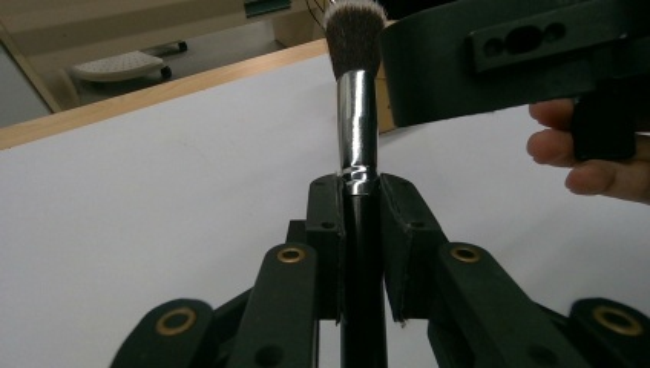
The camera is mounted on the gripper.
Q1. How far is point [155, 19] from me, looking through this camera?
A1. 121.2 centimeters.

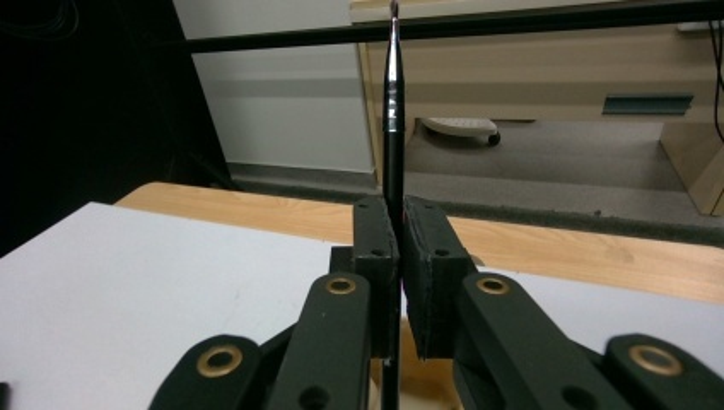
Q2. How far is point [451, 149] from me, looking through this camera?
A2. 177.8 centimeters.

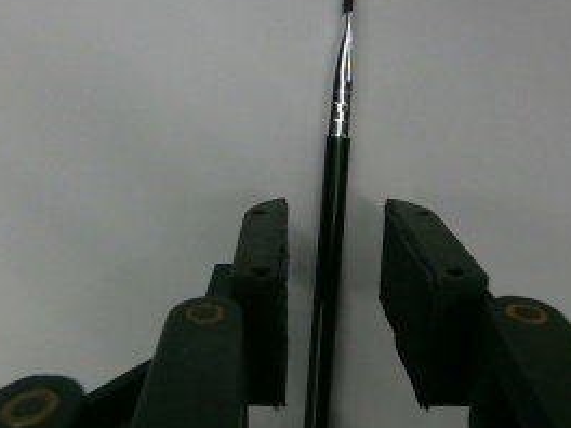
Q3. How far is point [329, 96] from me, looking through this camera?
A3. 11.5 centimeters.

